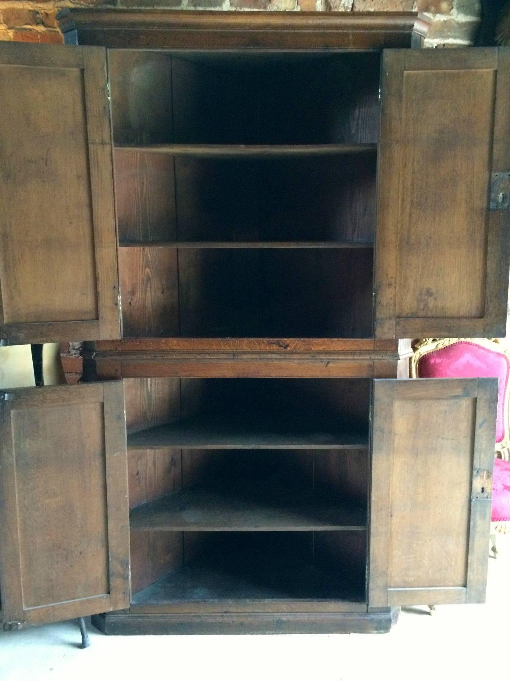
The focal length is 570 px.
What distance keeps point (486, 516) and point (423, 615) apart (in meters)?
0.47

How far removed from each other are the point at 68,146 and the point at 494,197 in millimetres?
1176

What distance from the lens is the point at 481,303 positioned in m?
1.63

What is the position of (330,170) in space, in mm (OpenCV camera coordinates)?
(260, -581, 1950)

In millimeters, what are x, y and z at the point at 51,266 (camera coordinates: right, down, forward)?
(-562, -205, 1571)

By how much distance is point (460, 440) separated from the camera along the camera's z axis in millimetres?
1721

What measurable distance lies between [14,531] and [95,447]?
1.07 ft

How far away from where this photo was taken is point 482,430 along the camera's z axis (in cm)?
171

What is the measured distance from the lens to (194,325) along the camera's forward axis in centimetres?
207

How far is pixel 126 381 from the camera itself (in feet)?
6.40

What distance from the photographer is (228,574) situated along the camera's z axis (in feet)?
6.67

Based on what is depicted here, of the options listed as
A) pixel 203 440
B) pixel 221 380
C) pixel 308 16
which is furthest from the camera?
pixel 221 380

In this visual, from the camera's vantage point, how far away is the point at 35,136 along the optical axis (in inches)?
59.4

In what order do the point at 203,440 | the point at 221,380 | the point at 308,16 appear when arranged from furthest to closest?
the point at 221,380, the point at 203,440, the point at 308,16

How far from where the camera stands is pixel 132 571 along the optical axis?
191cm

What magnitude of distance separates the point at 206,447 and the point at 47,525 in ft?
1.70

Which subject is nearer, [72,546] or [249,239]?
[72,546]

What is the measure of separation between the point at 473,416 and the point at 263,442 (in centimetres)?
64

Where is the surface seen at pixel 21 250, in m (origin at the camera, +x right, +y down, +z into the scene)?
(-0.63, -0.24, 1.54)

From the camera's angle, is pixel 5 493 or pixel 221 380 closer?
pixel 5 493

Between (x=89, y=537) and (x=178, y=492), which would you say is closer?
(x=89, y=537)

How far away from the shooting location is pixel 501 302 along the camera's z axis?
162 centimetres

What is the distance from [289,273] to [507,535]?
1.41m
